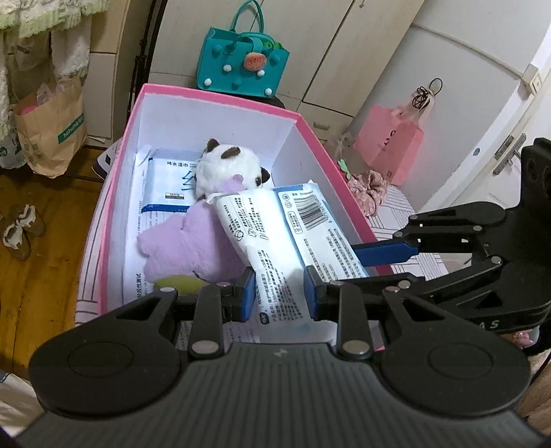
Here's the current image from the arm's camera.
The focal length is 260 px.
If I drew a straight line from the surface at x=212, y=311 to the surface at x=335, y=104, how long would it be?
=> 51.2 inches.
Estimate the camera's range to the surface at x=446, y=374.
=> 1.6 inches.
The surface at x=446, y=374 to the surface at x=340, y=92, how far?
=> 51.4 inches.
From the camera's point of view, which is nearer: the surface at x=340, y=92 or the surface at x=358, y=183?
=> The surface at x=358, y=183.
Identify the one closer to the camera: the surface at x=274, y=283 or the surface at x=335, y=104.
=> The surface at x=274, y=283.
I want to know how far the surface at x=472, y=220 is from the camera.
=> 6.1 inches.
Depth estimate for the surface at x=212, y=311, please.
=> 3.2 inches.
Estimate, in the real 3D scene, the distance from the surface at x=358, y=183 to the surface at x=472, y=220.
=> 11.1 inches.
